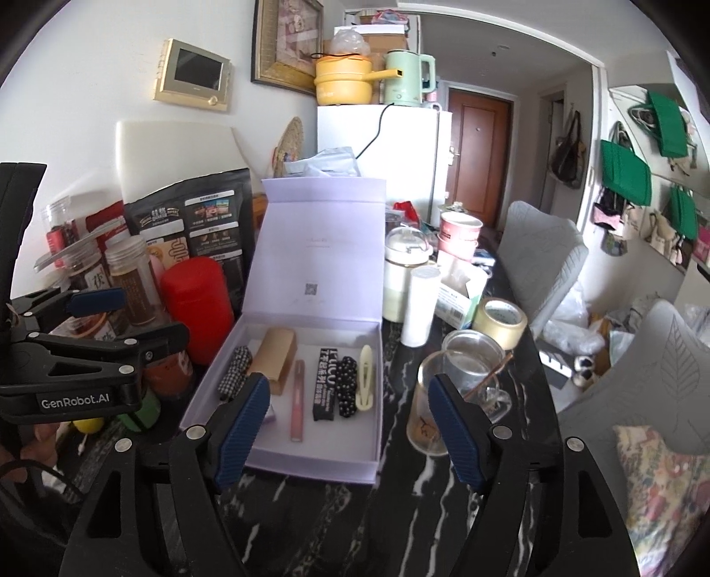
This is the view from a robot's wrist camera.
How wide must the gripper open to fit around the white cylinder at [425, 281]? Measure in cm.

4.5cm wide.

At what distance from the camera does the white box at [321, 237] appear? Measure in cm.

That's 45.2cm.

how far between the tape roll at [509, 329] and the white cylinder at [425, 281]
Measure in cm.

About 18.6cm.

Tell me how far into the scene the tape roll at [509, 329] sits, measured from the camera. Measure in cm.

It's about 41.2cm away.

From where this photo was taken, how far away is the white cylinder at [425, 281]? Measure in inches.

15.0in.

